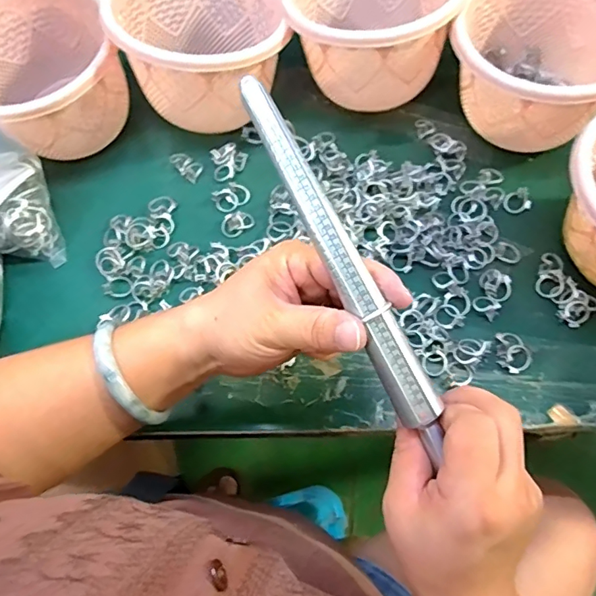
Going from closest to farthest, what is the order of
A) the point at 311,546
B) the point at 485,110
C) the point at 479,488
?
the point at 479,488 < the point at 311,546 < the point at 485,110

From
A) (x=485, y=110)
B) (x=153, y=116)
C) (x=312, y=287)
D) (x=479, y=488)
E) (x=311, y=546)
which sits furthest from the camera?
(x=153, y=116)

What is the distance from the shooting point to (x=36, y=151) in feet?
1.472

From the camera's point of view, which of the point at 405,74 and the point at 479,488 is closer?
the point at 479,488

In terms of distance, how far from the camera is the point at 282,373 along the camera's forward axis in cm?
35.7

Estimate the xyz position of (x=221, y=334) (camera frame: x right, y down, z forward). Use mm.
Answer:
(-40, 20, 259)

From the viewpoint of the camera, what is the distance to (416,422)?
0.235 meters

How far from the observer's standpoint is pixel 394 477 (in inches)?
9.54

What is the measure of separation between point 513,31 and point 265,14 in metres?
0.224

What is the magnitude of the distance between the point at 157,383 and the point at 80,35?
383 millimetres

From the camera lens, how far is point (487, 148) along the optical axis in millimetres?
438

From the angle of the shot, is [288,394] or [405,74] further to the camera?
[405,74]

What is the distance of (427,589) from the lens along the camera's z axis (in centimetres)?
21.6

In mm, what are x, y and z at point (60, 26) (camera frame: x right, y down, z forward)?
(-218, -249, 485)

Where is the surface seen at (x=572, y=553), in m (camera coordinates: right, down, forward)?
(0.253, 0.235, 0.408)

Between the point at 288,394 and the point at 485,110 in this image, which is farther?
the point at 485,110

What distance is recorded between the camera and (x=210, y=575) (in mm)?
185

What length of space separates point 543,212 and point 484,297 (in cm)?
9.7

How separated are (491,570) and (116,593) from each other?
161mm

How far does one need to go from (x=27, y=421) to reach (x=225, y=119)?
0.303 meters

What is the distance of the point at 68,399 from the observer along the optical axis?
0.881 feet

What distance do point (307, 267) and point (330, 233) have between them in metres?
0.033

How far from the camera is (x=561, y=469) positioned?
1029mm
